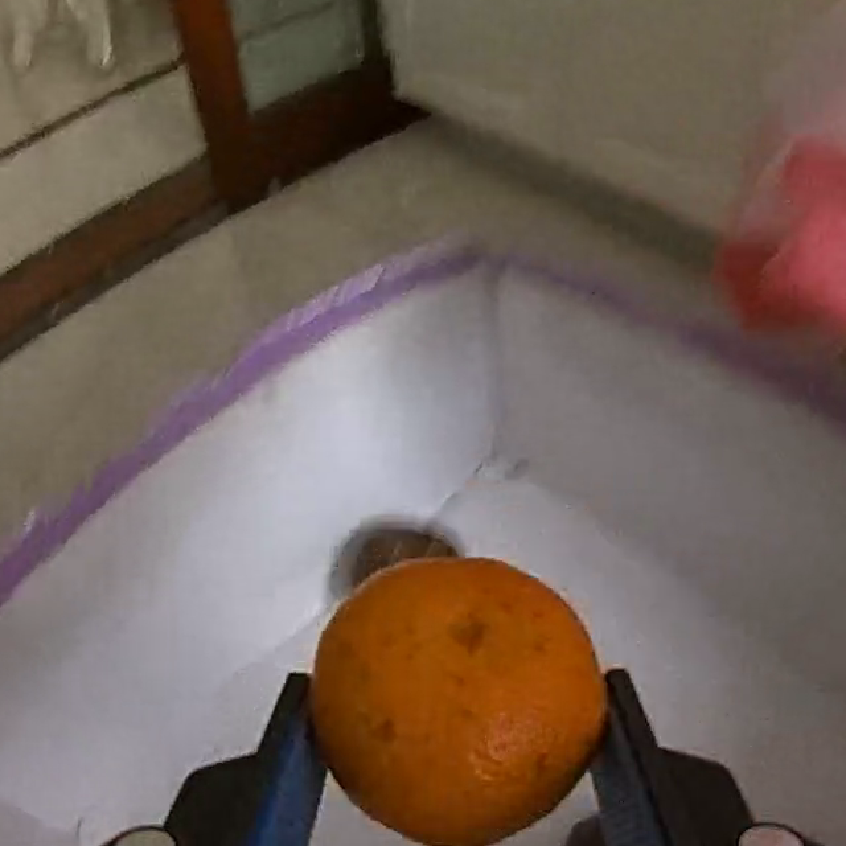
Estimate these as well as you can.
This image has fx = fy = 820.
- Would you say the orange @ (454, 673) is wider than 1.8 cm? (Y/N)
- Y
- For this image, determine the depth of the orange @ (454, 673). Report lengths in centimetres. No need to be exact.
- 11 cm
